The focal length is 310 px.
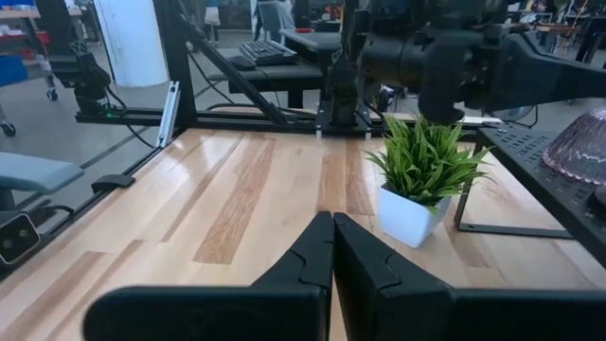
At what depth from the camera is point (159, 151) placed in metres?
0.581

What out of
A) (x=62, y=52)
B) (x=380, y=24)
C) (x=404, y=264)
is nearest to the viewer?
(x=404, y=264)

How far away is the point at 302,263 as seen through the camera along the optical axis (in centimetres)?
6.7

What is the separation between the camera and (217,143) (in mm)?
617

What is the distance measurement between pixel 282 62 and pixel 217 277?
2.691 feet

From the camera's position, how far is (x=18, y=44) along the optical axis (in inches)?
123.34

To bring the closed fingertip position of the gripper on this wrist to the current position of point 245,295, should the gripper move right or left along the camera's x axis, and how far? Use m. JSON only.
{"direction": "left", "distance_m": 0.017}

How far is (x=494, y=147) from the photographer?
11.96 inches

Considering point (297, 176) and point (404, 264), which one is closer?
point (404, 264)

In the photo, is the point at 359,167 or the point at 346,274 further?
the point at 359,167

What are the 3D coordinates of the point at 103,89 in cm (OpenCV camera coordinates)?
(-44.9, -18.3, 68.7)

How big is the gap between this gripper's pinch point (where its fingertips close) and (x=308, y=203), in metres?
0.331

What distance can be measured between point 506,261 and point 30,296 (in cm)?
49.6

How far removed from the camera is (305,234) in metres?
0.084

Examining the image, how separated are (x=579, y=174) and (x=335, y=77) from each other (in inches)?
17.46

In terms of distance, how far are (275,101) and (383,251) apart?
2.890 ft

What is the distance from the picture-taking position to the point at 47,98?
11.180 ft

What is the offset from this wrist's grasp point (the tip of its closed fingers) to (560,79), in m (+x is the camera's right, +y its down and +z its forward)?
(0.173, -0.084, 0.108)

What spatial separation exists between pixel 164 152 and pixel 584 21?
14.603 feet

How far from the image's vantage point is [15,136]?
2.468m

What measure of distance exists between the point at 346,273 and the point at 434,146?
0.267 meters

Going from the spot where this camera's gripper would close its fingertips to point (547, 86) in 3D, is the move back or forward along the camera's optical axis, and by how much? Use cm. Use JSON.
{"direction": "forward", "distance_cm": 11.3}

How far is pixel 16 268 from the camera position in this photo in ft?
1.061

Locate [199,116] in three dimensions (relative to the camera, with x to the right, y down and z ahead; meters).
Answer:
(-0.235, -0.122, 0.696)

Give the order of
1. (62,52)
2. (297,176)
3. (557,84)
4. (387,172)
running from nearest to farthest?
1. (557,84)
2. (387,172)
3. (297,176)
4. (62,52)

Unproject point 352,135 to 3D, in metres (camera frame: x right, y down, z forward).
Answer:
(0.105, -0.074, 0.649)

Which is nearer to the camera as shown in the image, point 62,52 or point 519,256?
point 519,256
